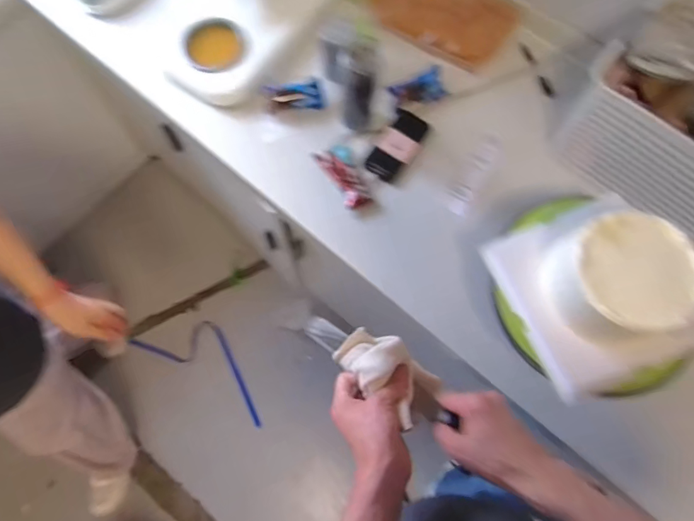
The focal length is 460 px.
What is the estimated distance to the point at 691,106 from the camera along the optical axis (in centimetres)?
70.6

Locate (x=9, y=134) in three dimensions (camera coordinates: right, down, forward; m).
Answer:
(-1.149, -0.428, 1.499)

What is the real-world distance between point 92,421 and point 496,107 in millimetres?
1171

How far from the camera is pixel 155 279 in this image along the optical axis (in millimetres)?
1762

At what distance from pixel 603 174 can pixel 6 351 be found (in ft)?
3.633

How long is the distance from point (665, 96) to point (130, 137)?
1536 millimetres

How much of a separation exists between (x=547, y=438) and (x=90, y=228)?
1642 mm

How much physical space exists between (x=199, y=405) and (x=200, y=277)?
52.0cm

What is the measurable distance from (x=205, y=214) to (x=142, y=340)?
0.512 metres

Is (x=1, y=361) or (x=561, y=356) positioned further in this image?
(x=1, y=361)

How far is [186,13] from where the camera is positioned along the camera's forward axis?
93.0cm

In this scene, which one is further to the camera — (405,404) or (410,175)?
(410,175)

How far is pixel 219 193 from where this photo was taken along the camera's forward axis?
158.6 cm

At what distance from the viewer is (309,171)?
842 millimetres

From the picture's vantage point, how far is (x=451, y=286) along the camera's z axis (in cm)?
81.8

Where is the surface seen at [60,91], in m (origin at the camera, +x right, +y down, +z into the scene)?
(-0.967, -0.569, 1.494)

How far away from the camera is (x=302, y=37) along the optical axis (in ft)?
2.875

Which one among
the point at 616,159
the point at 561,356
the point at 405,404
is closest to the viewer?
the point at 405,404

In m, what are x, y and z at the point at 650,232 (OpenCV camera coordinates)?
(0.371, -0.035, 0.577)

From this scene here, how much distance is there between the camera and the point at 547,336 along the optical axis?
0.635 meters

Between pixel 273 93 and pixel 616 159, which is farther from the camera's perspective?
pixel 273 93

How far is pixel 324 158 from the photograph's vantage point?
835 mm

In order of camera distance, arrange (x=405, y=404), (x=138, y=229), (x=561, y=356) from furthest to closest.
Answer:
1. (x=138, y=229)
2. (x=561, y=356)
3. (x=405, y=404)
